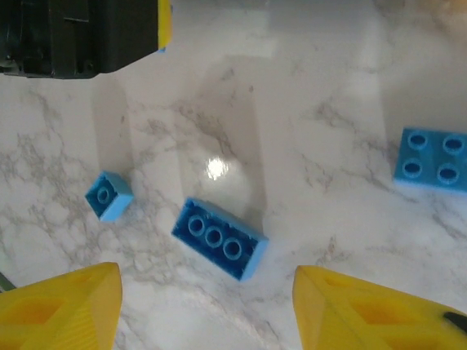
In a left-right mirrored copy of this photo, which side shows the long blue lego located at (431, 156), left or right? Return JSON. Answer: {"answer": "left"}
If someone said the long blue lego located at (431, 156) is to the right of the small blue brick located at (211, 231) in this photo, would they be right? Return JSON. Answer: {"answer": "yes"}
